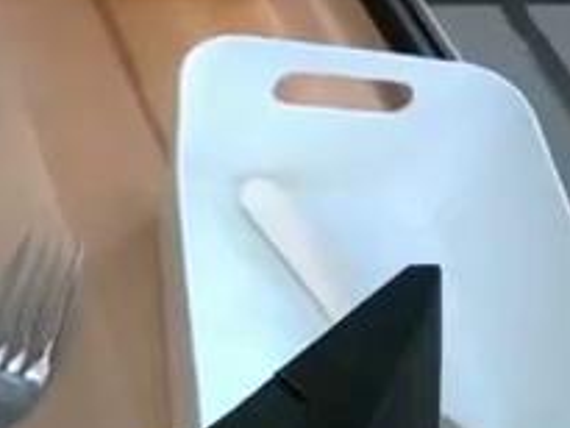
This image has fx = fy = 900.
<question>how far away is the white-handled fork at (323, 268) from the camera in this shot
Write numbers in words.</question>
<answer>Three hundred sixty-eight millimetres.</answer>
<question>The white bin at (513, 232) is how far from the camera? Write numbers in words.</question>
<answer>Three hundred fifty-one millimetres.</answer>
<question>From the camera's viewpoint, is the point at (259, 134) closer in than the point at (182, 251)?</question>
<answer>No.</answer>
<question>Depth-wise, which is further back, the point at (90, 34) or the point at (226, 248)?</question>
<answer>The point at (90, 34).</answer>
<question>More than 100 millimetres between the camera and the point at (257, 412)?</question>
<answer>No.</answer>
